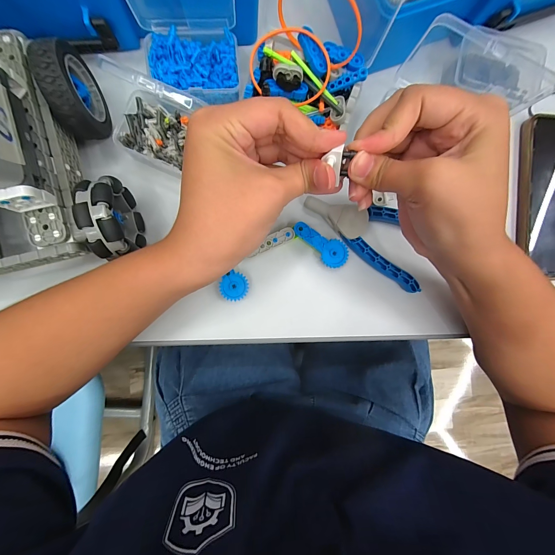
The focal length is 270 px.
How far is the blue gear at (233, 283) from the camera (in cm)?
24.4
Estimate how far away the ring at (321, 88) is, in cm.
22.1
